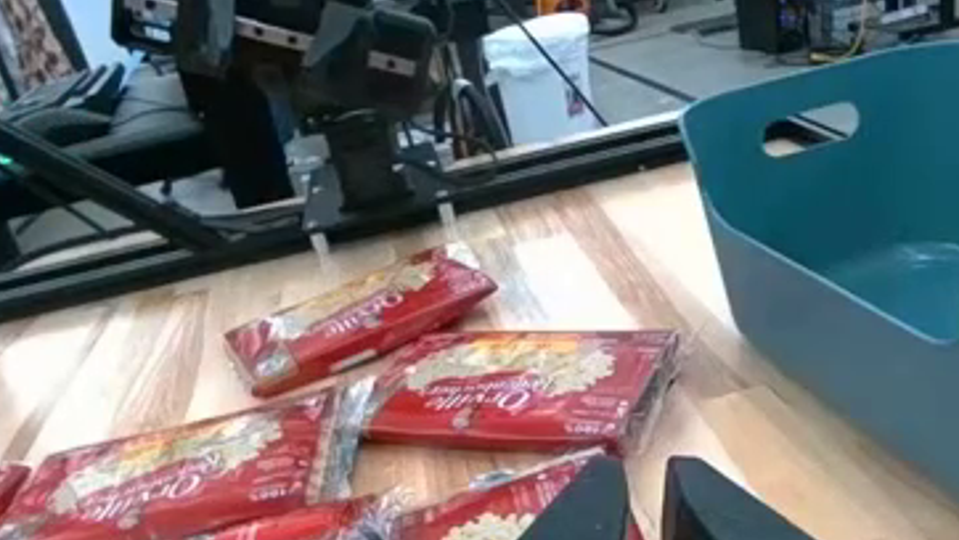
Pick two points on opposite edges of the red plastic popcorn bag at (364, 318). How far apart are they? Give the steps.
Actual span ≈ 16.1 cm
Opposite edges: (239, 370), (479, 271)
Apparent span = √((479 - 239)² + (370 - 271)²) = 260 px
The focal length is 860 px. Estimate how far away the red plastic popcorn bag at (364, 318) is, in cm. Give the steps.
Distance = focal length · actual span / apparent span = 860 · 16.1 / 260 = 53.3 cm
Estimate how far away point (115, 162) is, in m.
0.987
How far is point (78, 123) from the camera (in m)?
0.992
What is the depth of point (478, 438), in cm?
38.9
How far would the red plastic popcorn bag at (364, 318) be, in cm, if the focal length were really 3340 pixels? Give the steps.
Distance = focal length · actual span / apparent span = 3340 · 16.1 / 260 = 206.8 cm
